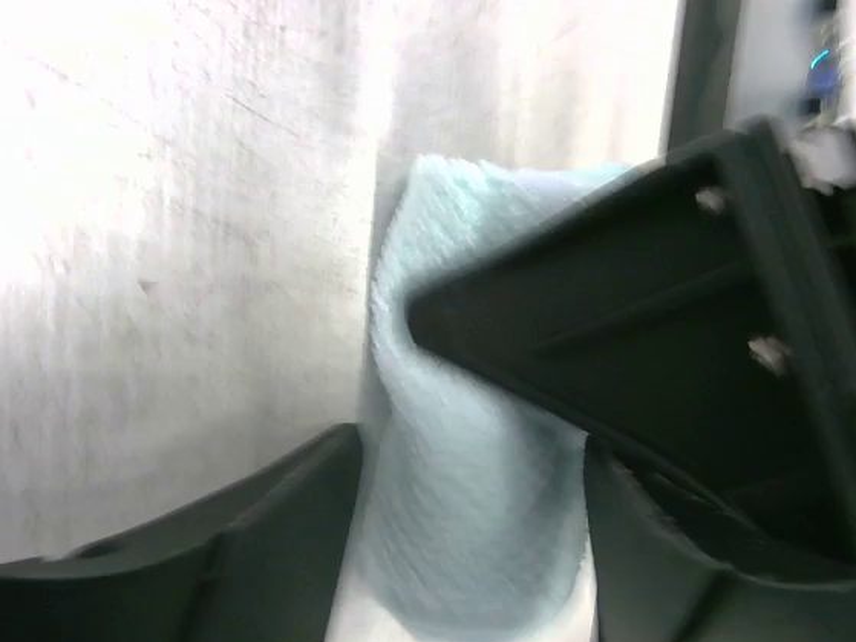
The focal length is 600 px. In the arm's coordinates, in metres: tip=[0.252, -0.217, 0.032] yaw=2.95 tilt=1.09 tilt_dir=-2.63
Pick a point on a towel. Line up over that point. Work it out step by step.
Towel: at (470, 547)
Going straight down, the gripper lands at: (466, 444)
Error right in the image ≈ -0.002 m
Error up in the image ≈ -0.026 m
Image right, in the arm's axes = (cos(yaw), sin(yaw)) = (cos(2.95), sin(2.95)) = (-0.982, 0.190)
Image up, in the arm's axes = (-sin(yaw), cos(yaw)) = (-0.190, -0.982)
Move = error right * image right + error up * image up = -0.002 * (-0.982, 0.190) + (-0.026) * (-0.190, -0.982) = (0.007, 0.025) m
Target = tip + move = (0.252, -0.217) + (0.007, 0.025) = (0.259, -0.192) m
Length of the move = sqrt(0.007^2 + 0.025^2) = 0.026 m
Lined up already (within 0.02 m)? 0.026 >= 0.02, so no
